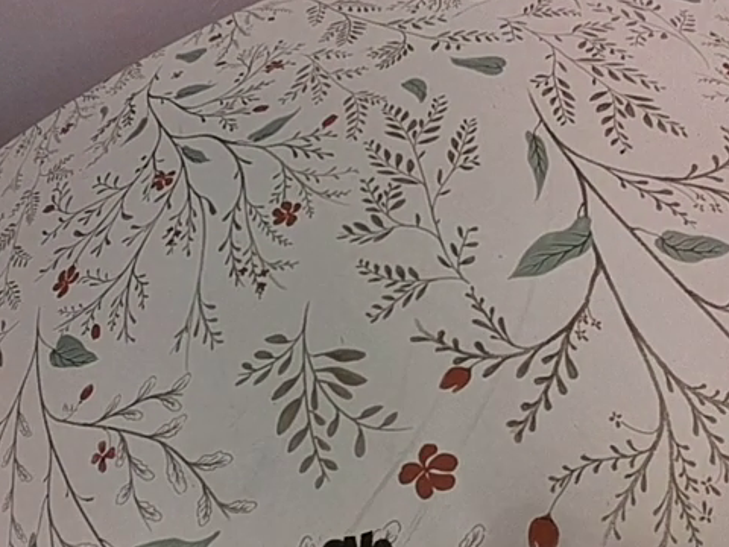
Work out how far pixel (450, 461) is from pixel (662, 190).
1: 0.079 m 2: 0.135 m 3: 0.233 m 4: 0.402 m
2: 0.135 m
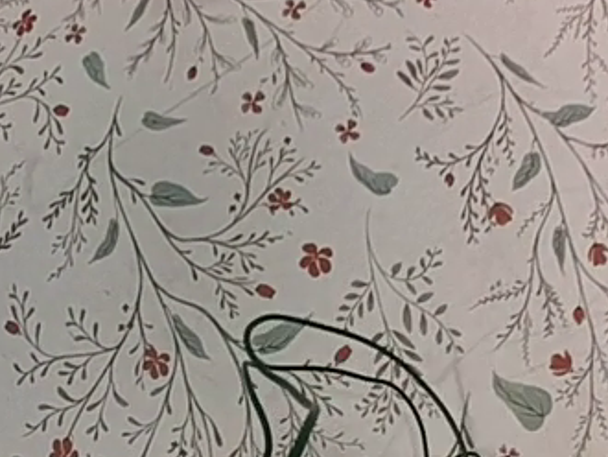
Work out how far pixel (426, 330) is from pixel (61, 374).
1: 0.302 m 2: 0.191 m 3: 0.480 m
2: 0.191 m
